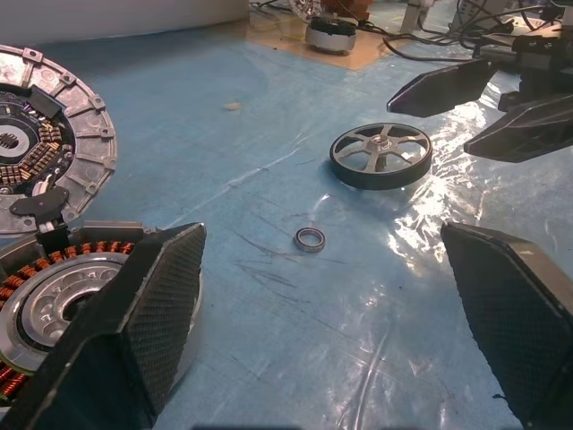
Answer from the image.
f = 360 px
depth from camera for the spot near (380, 156)
Reply in plain English. Relative to the camera, the spot near (380, 156) sits at a depth of 0.285 metres.
I'd like to know which is nearer the camera: the surface at (21, 151) or the surface at (224, 174). Reply in plain English. From the camera's viewpoint, the closer of the surface at (21, 151) and the surface at (224, 174) is the surface at (21, 151).
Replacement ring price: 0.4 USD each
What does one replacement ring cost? 0.4 USD
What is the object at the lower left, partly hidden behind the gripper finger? It looks like a motor stator with copper windings around a metal hub.
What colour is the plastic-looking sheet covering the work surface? The sheet is blue.
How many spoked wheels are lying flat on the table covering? There is one spoked wheel.
i need the depth for the surface at (416, 174)
Reply in plain English. The distance between the camera and the surface at (416, 174) comes out to 0.279 metres.
